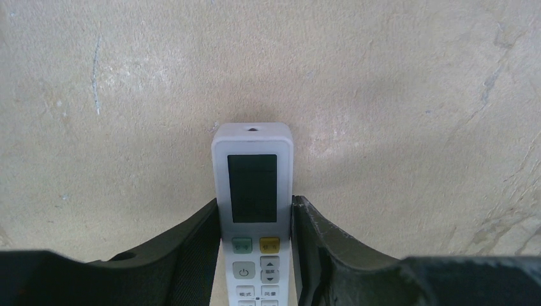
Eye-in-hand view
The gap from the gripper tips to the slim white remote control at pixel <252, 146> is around 4.3 cm.
